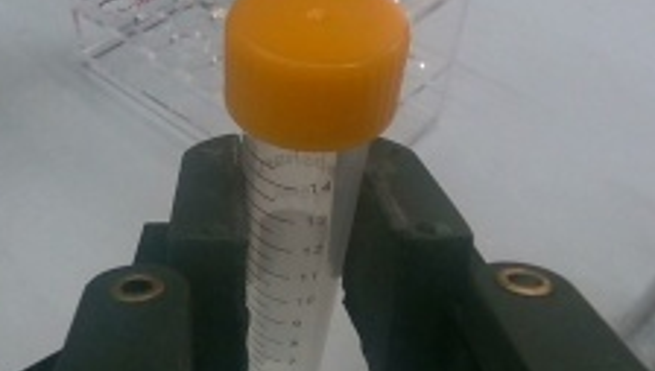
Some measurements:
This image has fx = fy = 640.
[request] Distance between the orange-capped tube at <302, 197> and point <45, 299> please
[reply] 0.172 m
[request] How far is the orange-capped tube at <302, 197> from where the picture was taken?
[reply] 0.074 m
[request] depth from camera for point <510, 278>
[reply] 0.078 m
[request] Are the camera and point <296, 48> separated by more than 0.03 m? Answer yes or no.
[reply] Yes
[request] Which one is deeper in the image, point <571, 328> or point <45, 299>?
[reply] Point <45, 299>
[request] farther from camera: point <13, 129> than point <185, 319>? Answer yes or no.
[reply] Yes
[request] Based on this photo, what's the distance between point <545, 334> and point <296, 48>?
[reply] 0.038 m
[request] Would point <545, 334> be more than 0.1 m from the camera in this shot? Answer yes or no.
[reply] No
